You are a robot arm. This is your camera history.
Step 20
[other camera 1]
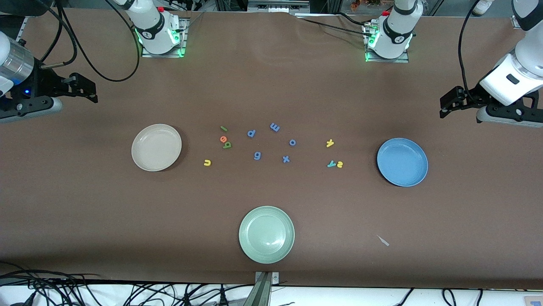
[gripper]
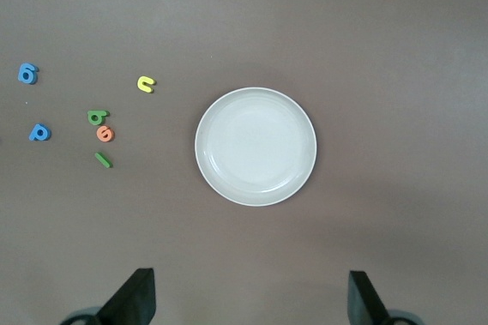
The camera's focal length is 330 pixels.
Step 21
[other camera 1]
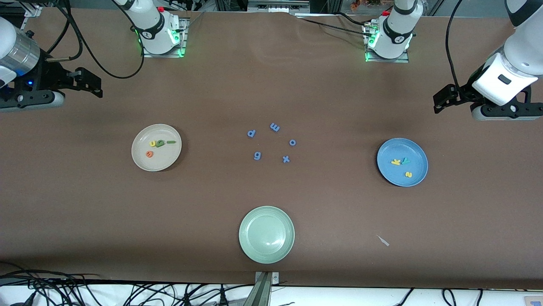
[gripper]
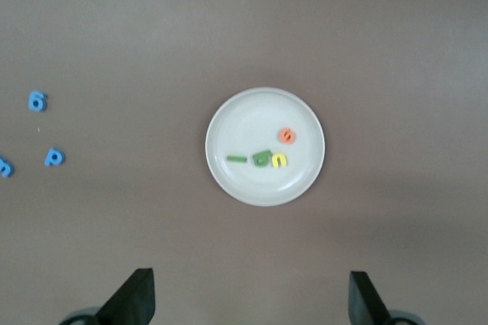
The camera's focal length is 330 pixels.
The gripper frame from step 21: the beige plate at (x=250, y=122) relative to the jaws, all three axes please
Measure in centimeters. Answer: Left by 3.0 centimetres / up by 7.2 centimetres / forward by 41.1 centimetres
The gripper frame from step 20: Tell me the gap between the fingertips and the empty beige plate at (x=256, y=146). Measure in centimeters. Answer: 40.6 centimetres
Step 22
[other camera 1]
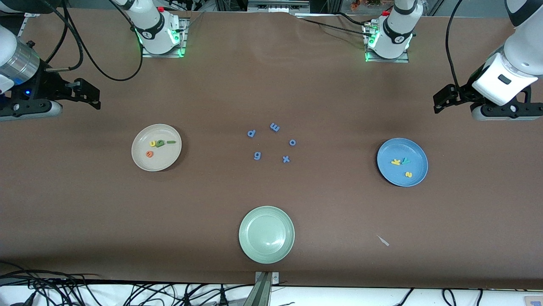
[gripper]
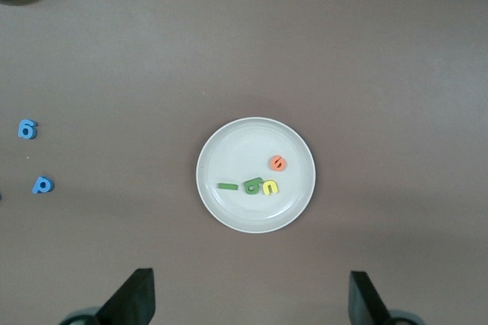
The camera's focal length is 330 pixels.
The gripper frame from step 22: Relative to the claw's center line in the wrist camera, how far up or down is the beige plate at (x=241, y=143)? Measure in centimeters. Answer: Up by 3.6 centimetres
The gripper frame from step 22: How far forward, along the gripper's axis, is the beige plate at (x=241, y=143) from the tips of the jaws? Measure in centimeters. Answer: 40.8 centimetres
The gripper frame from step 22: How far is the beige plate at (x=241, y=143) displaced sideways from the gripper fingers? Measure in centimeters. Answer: Left by 4.5 centimetres
